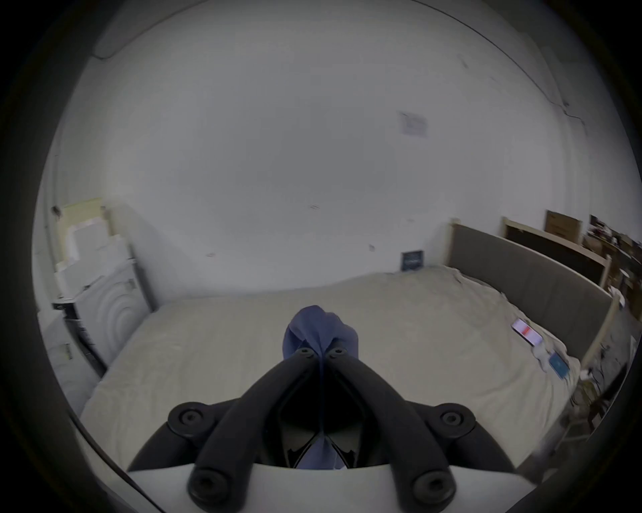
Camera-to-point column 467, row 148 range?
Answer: 0.976 metres
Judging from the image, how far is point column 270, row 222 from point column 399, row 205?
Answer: 0.778 metres
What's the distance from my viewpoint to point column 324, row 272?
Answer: 1.152 metres
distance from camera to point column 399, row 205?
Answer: 1.076 metres
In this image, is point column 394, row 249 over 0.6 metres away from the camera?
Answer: yes
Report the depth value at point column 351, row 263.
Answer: 1.157 metres
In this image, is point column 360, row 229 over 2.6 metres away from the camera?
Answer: no
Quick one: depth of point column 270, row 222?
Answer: 1.017 metres
